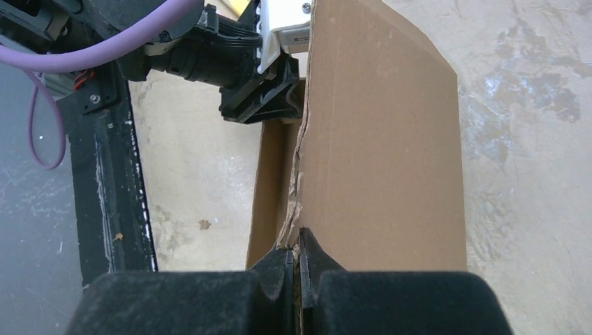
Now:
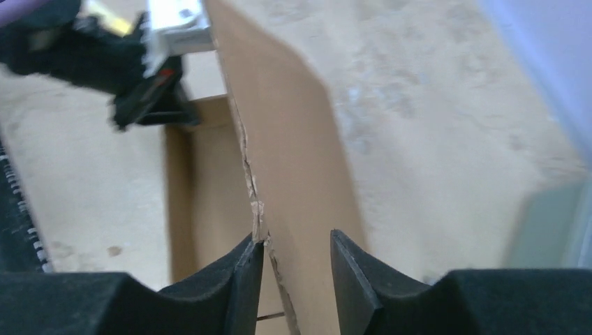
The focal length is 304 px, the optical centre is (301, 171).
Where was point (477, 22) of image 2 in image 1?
out of view
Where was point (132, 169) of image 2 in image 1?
[232, 146]
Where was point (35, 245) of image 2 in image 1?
[143, 205]
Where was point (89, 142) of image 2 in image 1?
[197, 115]
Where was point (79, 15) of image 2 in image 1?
moved
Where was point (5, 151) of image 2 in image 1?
[132, 117]
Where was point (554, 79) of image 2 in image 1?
out of view
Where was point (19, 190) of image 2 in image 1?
[137, 153]
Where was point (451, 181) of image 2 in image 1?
out of view
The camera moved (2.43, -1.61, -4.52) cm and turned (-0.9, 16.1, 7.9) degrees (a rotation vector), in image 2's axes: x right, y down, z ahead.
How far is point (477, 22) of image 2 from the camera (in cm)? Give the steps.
Same point in image 1: out of view, so can't triangulate
Estimated depth ≈ 45.4 cm
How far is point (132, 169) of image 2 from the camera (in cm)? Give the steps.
Same point in image 1: (232, 146)
Lens distortion: small
Without the rotation = (232, 146) rotated by (0.9, -16.1, -7.9) degrees = (130, 155)
Shift in y = 155 − 169 = -14 px
Pixels from centre = 155 − 171 = -16 px
Depth = (focal length × move down − pixels from centre × move ahead) / shift = (304 × (-1.61) − (-16) × (-4.52)) / (-14) = (-489.44 − 72.32) / (-14) = -561.76 / (-14) = 40.1 cm
